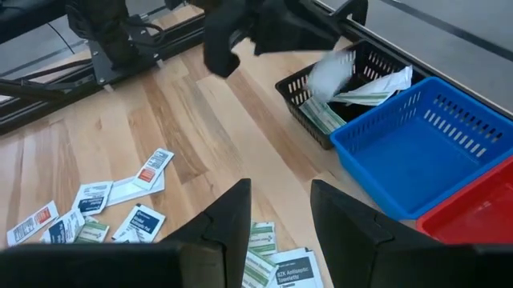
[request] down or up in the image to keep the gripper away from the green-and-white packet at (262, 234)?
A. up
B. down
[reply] A. up
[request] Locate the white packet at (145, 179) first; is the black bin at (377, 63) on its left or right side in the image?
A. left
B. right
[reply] B. right
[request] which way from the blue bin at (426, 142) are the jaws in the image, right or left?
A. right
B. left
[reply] B. left
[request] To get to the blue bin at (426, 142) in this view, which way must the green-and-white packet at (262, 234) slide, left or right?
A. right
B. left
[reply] A. right
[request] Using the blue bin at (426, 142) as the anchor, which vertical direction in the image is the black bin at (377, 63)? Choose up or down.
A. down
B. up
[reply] B. up
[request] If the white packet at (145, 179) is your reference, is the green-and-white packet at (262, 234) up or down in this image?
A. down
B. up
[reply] A. down
